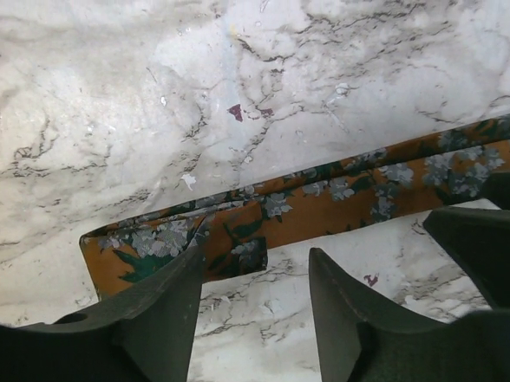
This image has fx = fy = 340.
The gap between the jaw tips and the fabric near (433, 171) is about 12 centimeters.
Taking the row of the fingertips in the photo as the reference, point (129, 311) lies below it.
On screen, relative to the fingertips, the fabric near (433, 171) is higher.
